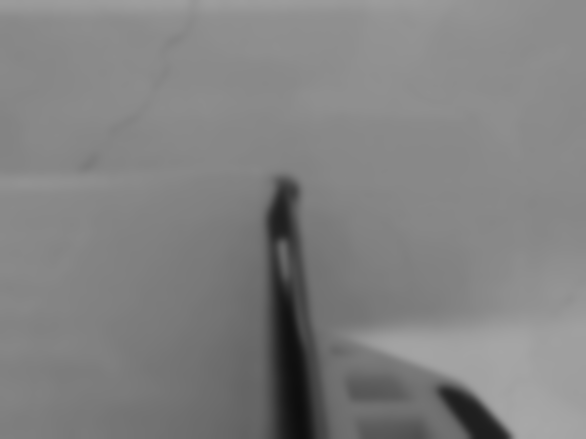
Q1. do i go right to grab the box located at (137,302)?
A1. nope

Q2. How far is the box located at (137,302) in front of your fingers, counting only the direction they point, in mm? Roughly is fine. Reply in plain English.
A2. The approach-axis offset between the TCP and the box located at (137,302) is 34 mm.

